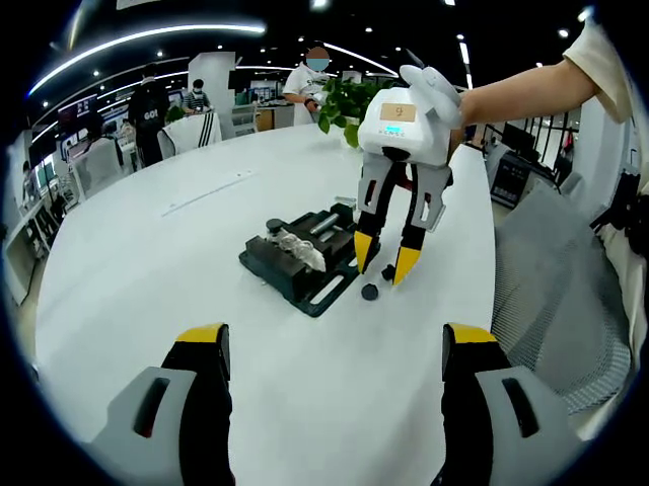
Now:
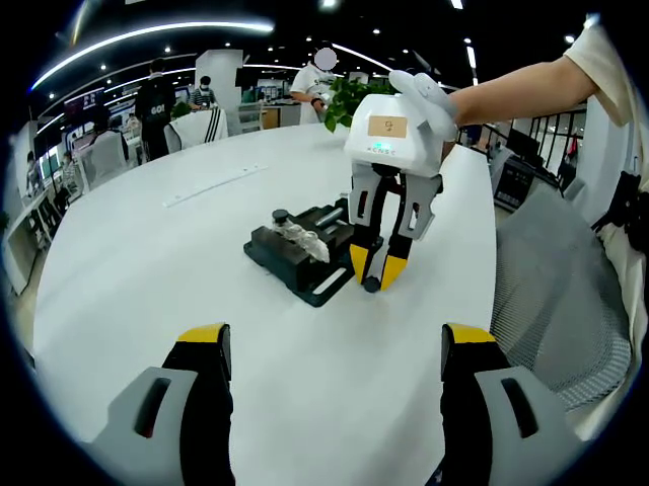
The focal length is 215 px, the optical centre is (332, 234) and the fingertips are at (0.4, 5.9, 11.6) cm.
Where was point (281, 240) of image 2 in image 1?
[276, 250]
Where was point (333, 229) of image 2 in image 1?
[329, 235]
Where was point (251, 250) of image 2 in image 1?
[247, 260]
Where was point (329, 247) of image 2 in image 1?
[324, 256]
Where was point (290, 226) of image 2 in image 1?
[285, 235]
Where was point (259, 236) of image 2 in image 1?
[253, 246]
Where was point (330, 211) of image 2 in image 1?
[325, 217]
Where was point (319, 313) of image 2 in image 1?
[318, 322]
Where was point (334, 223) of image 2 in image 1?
[330, 229]
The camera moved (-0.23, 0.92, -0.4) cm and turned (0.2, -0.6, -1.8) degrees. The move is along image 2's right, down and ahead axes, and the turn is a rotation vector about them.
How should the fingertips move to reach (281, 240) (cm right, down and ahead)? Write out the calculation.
Same point in image 1: (276, 250)
Lens distortion: small
With the camera's turn undone = (276, 250) rotated by (-0.2, 0.6, 1.8) degrees = (278, 249)
Parallax in y = 249 - 240 = 9 px, too small to triangulate
Depth by eye: about 22.6 cm
Right of the camera = (x - centre x) * depth / focal length = (281 - 332) * 22.6 / 215 = -5.4 cm
Down from the camera = (y - centre y) * depth / focal length = (240 - 234) * 22.6 / 215 = 0.6 cm
From the fingertips = (right, down, depth) - fingertips = (-5.4, 0.6, 22.6) - (0.4, 5.9, 11.6) = (-5.8, -5.3, 11.0) cm
Would the fingertips close on that exact spot? no
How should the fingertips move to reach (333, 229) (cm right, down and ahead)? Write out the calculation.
Same point in image 1: (329, 235)
Lens distortion: small
With the camera's turn undone = (329, 235) rotated by (-0.2, 0.6, 1.8) degrees = (331, 236)
Parallax in y = 236 - 229 = 7 px, too small to triangulate
Depth by eye: about 28.4 cm
Right of the camera = (x - centre x) * depth / focal length = (333 - 332) * 28.4 / 215 = 0.1 cm
Down from the camera = (y - centre y) * depth / focal length = (229 - 234) * 28.4 / 215 = -0.7 cm
From the fingertips = (right, down, depth) - fingertips = (0.1, -0.7, 28.4) - (0.4, 5.9, 11.6) = (-0.3, -6.6, 16.8) cm
Would the fingertips close on that exact spot? no
